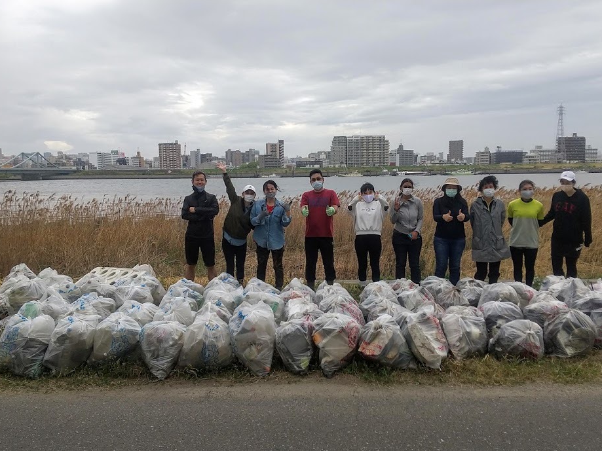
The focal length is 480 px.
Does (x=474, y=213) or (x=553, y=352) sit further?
(x=474, y=213)

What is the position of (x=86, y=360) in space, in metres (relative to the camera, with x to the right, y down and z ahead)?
(-2.10, 1.33, 4.66)

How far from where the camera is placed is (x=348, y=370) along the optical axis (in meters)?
4.55

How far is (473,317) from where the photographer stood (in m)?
4.98

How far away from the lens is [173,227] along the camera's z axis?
11.7 metres

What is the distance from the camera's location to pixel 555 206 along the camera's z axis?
7.11 meters

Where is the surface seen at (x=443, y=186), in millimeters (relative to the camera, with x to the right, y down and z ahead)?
(2195, -598, 7501)

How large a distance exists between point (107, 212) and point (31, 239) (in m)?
2.59

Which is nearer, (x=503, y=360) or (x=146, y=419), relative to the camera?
(x=146, y=419)

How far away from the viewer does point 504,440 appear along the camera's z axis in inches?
133

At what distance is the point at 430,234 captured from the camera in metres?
10.9

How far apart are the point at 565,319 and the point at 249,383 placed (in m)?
3.16

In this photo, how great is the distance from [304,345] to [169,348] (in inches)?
50.3

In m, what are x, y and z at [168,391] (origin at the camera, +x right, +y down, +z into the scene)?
(-1.18, 1.47, 4.25)

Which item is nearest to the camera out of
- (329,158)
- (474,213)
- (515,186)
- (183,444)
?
(183,444)

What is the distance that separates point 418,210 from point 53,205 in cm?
949

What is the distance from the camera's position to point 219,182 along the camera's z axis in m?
51.4

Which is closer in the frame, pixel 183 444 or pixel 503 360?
pixel 183 444

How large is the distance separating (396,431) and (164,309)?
281 centimetres

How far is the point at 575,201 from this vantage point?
6.96 meters

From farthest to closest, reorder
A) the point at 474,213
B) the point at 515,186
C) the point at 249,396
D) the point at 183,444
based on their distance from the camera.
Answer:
1. the point at 515,186
2. the point at 474,213
3. the point at 249,396
4. the point at 183,444

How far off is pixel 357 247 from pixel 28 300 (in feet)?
14.9

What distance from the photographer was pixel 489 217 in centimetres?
720
